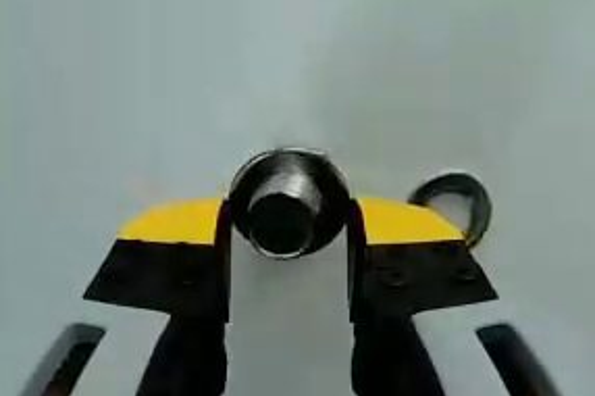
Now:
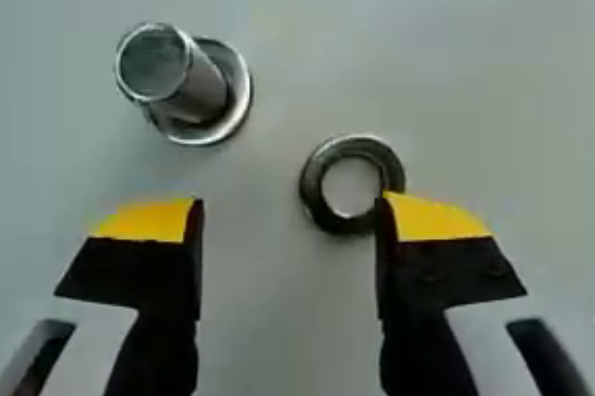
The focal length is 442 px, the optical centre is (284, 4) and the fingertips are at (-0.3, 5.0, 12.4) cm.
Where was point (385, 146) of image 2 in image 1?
[473, 180]
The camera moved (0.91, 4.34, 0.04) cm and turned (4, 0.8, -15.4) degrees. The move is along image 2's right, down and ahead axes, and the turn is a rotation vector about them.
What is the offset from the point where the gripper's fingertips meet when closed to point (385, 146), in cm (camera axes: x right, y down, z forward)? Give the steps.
In image 1: (473, 180)
Lens distortion: too large to triangulate
Estimated depth ≈ 14.5 cm
Right of the camera ≈ 3.5 cm
Down from the camera ≈ 4.9 cm
Offset = (right, down, depth) - fingertips = (3.5, 4.9, 14.5) - (-0.3, 5.0, 12.4) = (3.8, -0.1, 2.1) cm
Between the fingers? no
